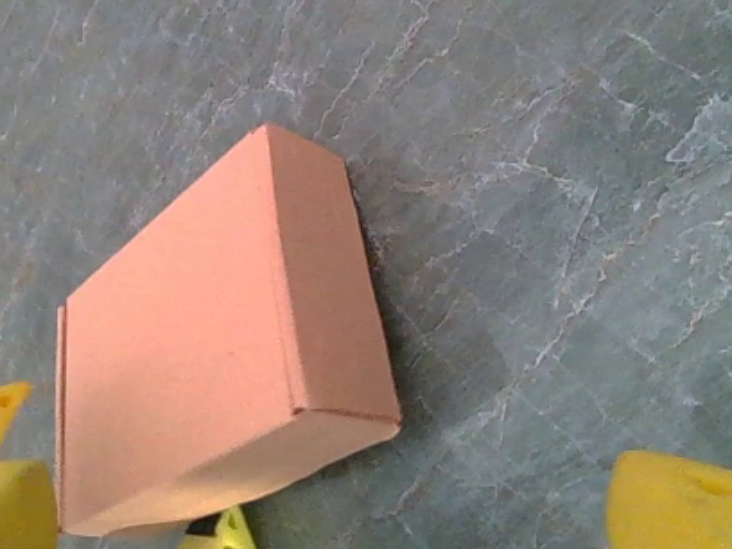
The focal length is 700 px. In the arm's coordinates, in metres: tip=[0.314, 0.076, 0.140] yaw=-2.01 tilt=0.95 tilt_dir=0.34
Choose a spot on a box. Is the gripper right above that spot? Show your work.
Box: pixel (223, 361)
Going straight down, the gripper lands at: (665, 415)
Offset right in the picture ≈ -0.108 m
Offset up in the picture ≈ 0.013 m
Picture right, in the arm's axes = (cos(yaw), sin(yaw)) = (cos(-2.01), sin(-2.01)) = (-0.425, -0.905)
Picture up, in the arm's axes = (-sin(yaw), cos(yaw)) = (0.905, -0.425)
Move = offset right × picture right + offset up × picture up = -0.108 × (-0.425, -0.905) + 0.013 × (0.905, -0.425) = (0.058, 0.092) m
Goal = tip + move = (0.314, 0.076) + (0.058, 0.092) = (0.372, 0.168) m
Distance to move = √(0.058² + 0.092²) = 0.109 m
Lined up (within 0.02 m)? 0.109 ≥ 0.02, so no
